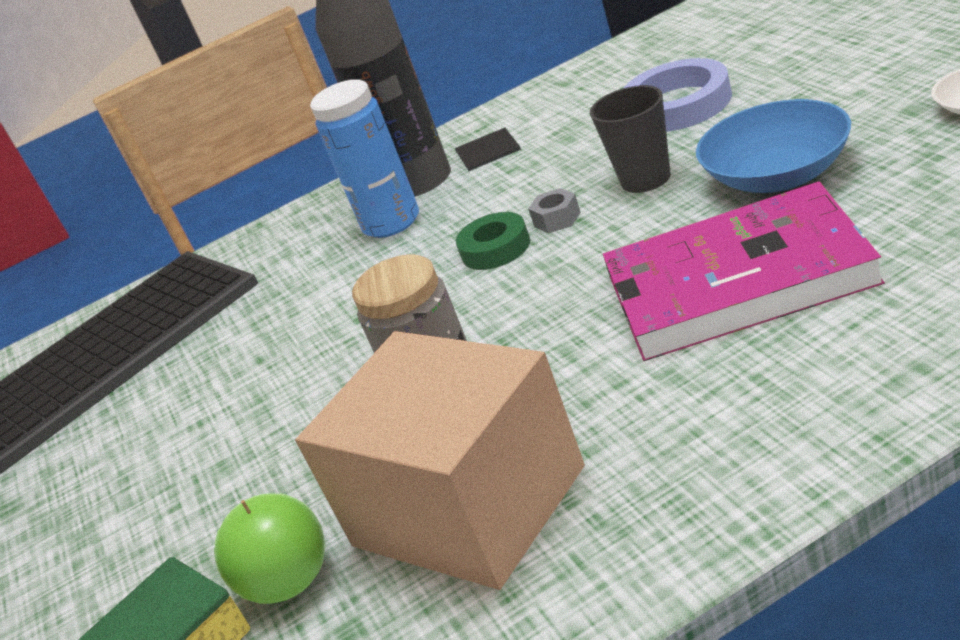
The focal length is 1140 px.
The point at (604, 54) appears at a camera distance of 51.5 inches.
The actual distance between the bowl at (774, 144) and the tile at (487, 149) is close to 12.4 inches.
Of the bowl at (774, 144) and the tile at (487, 149), the more distant from the viewpoint is the tile.
From the look of it, the book at (740, 270) is 33.1 inches from the camera.
The estimated depth of the point at (414, 9) from the camera is 187.1 inches.
The range from the camera to the point at (468, 233) is 40.4 inches.
In this image, the point at (896, 565) is behind the point at (392, 393) by roughly 41.2 inches.
The photo places the point at (950, 162) at a depth of 36.0 inches.
